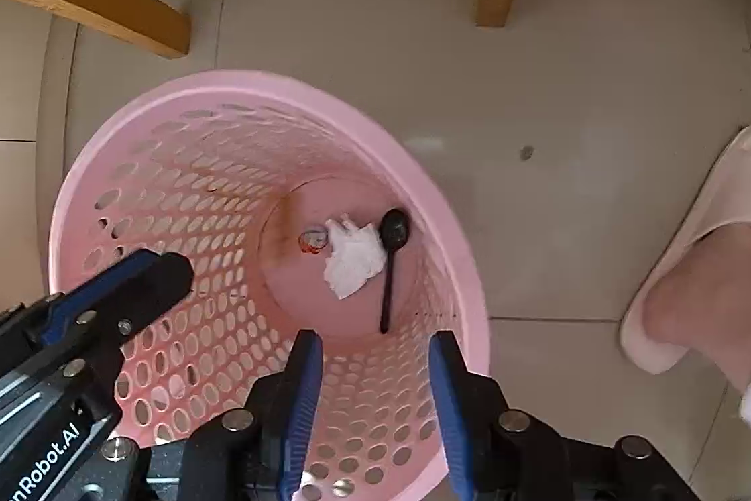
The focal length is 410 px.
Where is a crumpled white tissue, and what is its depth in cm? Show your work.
Pixel: (353, 265)
Edges: (353, 294), (357, 226)
Apparent size = sqrt((357 - 353)**2 + (294 - 226)**2) = 68 px
Physical size ~ 6.2 cm
Distance from the camera = focal length * physical size / apparent size = 410 * 6.2 / 68 = 37.4 cm
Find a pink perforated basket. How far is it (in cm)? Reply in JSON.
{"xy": [216, 84], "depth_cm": 15.5}
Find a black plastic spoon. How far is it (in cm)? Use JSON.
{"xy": [393, 231], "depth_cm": 35.7}
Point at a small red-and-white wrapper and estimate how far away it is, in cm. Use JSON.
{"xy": [313, 241], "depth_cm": 37.1}
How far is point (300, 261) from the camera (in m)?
0.381
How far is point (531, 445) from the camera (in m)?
0.067
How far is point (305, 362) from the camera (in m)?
0.101
